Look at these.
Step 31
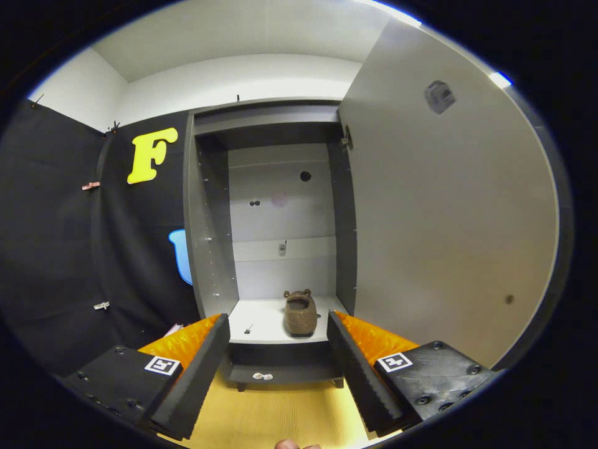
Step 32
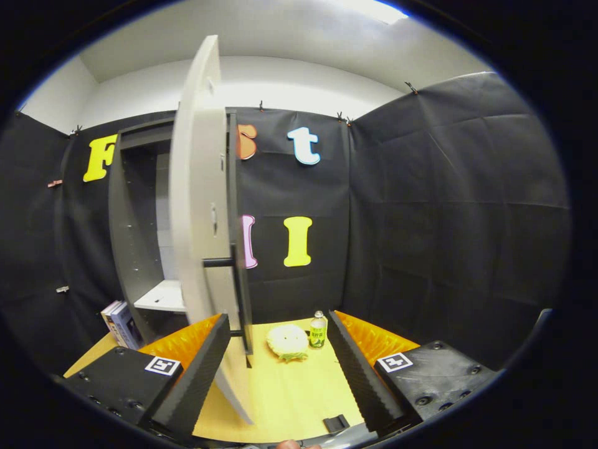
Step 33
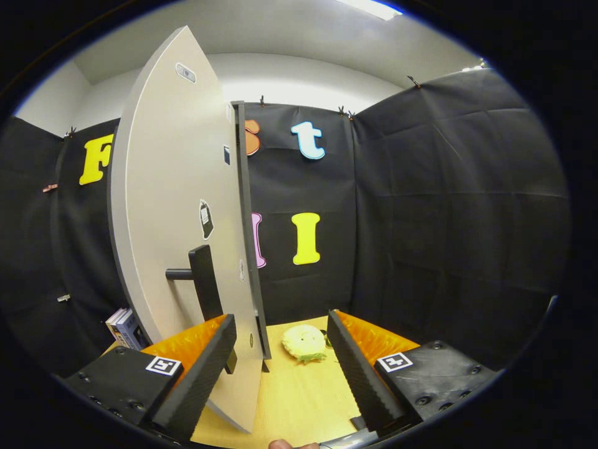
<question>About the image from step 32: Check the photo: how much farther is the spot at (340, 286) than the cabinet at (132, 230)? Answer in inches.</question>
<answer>29.6 inches</answer>
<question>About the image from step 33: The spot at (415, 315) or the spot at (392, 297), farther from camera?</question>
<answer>the spot at (392, 297)</answer>
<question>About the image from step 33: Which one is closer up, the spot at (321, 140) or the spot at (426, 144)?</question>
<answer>the spot at (426, 144)</answer>
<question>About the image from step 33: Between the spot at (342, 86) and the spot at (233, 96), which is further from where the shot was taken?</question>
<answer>the spot at (342, 86)</answer>
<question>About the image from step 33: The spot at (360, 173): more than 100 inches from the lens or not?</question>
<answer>no</answer>
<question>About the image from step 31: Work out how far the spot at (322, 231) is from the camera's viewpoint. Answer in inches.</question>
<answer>26.7 inches</answer>
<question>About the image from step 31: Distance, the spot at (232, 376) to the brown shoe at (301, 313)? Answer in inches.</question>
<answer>13.4 inches</answer>
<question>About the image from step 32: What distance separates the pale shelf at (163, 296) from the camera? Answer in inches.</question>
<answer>20.6 inches</answer>
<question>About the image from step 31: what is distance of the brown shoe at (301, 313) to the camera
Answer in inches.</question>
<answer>15.9 inches</answer>
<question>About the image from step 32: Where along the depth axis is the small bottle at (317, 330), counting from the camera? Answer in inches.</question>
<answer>26.7 inches</answer>
